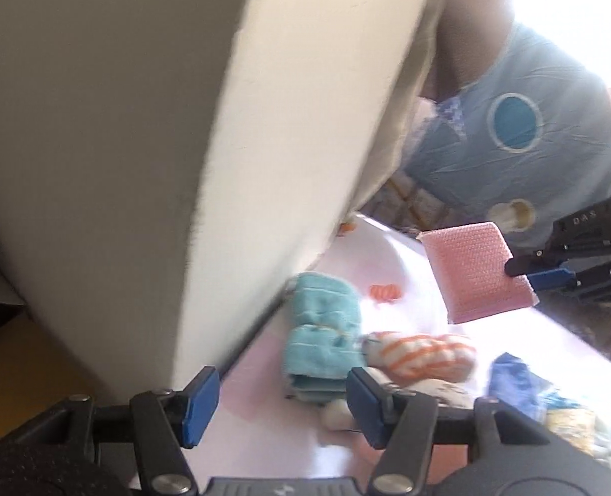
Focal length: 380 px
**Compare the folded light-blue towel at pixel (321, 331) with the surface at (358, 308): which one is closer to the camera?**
folded light-blue towel at pixel (321, 331)

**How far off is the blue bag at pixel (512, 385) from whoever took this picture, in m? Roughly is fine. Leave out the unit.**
0.29

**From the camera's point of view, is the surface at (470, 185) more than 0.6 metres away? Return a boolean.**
True

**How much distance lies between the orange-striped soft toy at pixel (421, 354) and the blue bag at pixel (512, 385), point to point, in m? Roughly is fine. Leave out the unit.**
0.10

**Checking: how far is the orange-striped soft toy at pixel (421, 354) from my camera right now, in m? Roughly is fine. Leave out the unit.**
0.33

